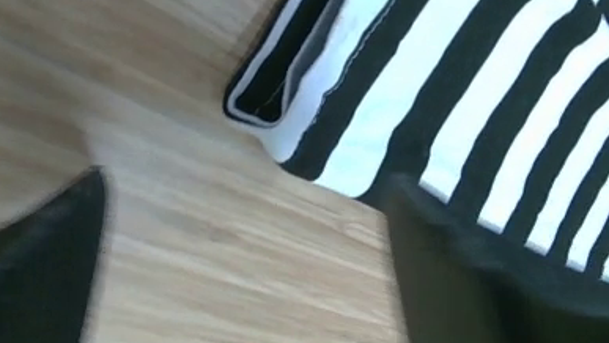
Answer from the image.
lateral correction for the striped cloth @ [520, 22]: 9 cm to the right
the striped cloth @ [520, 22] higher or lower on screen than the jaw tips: higher
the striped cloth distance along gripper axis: 7 cm
